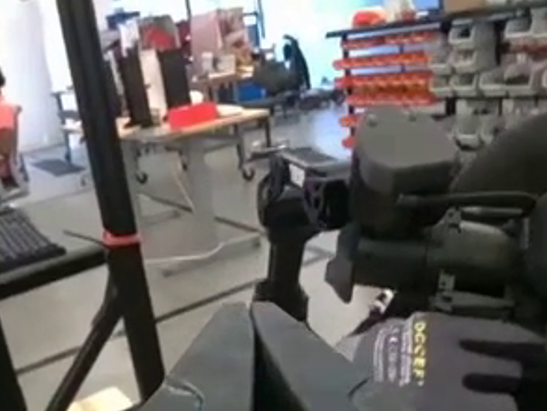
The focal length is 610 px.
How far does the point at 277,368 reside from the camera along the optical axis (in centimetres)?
8.1

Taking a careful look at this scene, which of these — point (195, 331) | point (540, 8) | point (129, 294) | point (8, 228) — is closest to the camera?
point (129, 294)

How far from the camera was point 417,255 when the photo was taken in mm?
341

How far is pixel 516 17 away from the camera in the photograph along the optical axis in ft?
13.037

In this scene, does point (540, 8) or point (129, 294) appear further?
point (540, 8)

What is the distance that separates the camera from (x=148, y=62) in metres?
3.763

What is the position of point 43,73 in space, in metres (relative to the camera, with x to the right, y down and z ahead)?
(-2.157, -1.238, 5.499)

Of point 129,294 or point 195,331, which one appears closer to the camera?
point 129,294

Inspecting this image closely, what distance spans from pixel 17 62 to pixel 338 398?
5.955m

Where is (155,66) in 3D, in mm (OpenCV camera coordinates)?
(-748, -874, 3783)

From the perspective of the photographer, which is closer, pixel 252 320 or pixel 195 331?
pixel 252 320

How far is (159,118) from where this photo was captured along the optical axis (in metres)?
3.830

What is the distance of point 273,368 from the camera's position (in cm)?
8.1

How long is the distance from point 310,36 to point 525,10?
8.045 ft

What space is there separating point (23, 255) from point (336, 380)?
136.7 cm

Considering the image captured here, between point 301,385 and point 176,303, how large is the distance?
3387mm

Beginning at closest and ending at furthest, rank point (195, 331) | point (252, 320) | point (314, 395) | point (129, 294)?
point (314, 395) → point (252, 320) → point (129, 294) → point (195, 331)

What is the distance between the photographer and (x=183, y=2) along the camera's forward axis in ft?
18.895

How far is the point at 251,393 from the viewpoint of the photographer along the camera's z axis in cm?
7.3

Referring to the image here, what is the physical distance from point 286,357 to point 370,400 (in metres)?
0.015

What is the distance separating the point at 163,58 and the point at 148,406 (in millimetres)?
3917

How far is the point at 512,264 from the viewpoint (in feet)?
1.118

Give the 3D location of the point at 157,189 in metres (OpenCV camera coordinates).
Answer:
(-1.023, -0.139, 5.231)
